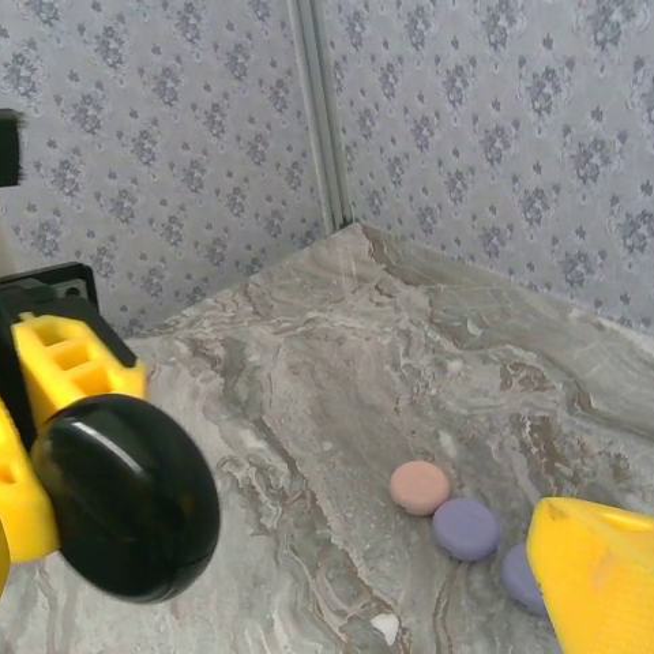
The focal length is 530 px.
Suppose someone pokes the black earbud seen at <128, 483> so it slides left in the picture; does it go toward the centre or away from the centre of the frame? away from the centre
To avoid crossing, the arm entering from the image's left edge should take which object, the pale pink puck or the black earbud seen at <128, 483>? the black earbud
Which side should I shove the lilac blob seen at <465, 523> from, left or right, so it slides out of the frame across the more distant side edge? right
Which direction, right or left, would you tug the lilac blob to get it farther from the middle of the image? right
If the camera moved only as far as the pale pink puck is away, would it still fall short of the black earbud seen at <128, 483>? no
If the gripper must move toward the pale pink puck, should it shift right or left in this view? right
